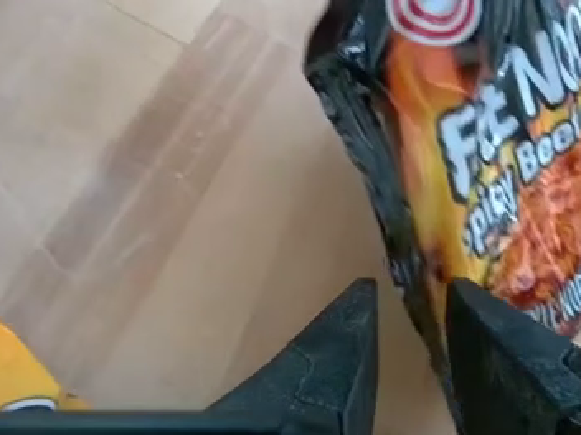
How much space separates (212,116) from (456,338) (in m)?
0.087

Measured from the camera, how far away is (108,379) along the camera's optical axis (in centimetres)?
10.8

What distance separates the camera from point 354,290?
9.7 cm

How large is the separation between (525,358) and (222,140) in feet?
0.318

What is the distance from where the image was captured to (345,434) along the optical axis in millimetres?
67

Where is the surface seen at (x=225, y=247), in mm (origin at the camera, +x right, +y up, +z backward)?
(-15, -7, -128)

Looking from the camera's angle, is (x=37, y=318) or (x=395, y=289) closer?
(x=37, y=318)

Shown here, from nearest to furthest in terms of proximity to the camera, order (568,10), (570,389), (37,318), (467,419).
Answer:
(570,389)
(467,419)
(37,318)
(568,10)

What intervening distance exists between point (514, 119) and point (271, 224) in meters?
0.064

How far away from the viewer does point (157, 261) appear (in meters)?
0.122

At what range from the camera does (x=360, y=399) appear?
0.262 ft

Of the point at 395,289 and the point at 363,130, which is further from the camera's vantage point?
the point at 395,289

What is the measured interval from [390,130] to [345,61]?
0.016 meters

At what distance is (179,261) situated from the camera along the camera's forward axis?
0.404 feet

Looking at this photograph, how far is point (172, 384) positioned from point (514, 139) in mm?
93

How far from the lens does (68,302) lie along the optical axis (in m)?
0.112

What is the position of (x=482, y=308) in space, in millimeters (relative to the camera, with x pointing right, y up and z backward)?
(32, -15, -85)

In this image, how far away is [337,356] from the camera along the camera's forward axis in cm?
7.1

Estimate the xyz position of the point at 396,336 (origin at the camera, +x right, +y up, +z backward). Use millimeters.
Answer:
(27, -30, -131)

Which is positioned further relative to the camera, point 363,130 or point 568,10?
point 568,10

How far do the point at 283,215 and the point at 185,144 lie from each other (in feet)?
0.098

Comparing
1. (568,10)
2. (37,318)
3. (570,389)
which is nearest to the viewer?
(570,389)

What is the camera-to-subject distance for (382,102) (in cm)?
10.7
